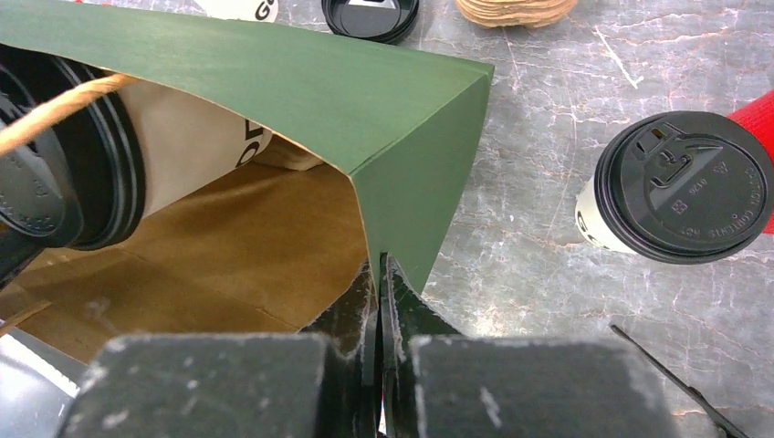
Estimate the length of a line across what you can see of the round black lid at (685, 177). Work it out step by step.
Physical size: about 8.5 cm
Edge pixels: (685, 111), (685, 263)
Apparent size = 263 - 111 = 152 px
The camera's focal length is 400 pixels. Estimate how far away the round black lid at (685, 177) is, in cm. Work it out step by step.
Distance = focal length * physical size / apparent size = 400 * 8.5 / 152 = 22.4 cm
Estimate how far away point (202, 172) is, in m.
0.19
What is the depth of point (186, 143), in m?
0.17
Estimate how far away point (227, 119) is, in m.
0.19
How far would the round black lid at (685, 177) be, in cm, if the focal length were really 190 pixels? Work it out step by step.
Distance = focal length * physical size / apparent size = 190 * 8.5 / 152 = 10.6 cm
